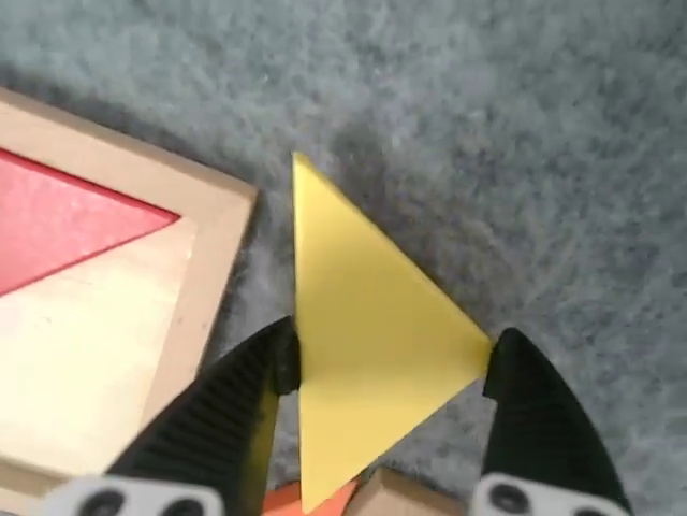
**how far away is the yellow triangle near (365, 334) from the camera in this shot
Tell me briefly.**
10.9 cm.

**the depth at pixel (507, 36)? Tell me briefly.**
Close to 10.0 cm.

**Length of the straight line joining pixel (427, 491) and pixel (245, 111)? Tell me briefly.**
The distance is about 12.0 cm.

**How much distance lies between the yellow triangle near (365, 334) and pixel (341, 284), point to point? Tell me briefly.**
Approximately 1.4 cm.

